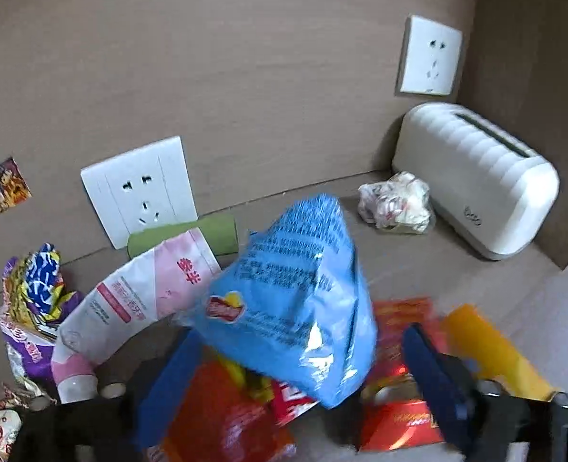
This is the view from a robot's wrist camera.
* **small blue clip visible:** no
* **can see the crumpled white wrapper:** yes
* **the surface at (382, 45) camera distance:** 22.1 centimetres
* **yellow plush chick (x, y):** not in frame
